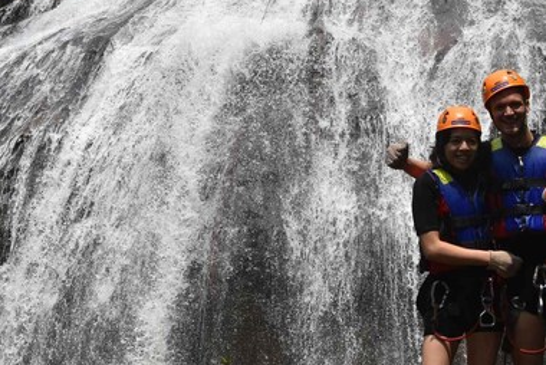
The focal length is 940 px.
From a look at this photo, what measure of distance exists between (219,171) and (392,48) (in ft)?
9.85

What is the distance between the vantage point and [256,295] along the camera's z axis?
29.4ft

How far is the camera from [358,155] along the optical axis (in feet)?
32.9

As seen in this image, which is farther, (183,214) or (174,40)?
(174,40)

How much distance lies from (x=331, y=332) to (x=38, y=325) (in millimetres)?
2919

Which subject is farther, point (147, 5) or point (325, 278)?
point (147, 5)

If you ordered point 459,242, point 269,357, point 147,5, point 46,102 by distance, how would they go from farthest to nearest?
point 147,5 > point 46,102 > point 269,357 > point 459,242

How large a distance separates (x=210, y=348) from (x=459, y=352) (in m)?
2.21

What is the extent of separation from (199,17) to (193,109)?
8.63ft

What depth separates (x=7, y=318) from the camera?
374 inches

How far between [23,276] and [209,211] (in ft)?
6.76

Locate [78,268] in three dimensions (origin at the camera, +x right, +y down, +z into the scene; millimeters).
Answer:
(-1980, 867, 9531)

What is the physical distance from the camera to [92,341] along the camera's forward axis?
900 centimetres

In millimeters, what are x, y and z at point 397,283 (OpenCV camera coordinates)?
(1171, 954, 9024)

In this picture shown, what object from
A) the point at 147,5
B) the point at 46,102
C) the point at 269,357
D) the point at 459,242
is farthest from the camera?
the point at 147,5

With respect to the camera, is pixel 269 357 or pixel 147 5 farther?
pixel 147 5

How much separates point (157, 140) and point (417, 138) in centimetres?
284

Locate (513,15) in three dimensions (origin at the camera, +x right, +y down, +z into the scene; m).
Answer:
(2.96, -2.06, 11.61)

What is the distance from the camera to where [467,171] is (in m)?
4.09

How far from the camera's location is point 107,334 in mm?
8984

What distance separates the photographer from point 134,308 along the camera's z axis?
906cm

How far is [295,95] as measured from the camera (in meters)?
10.6

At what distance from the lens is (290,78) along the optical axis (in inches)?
423
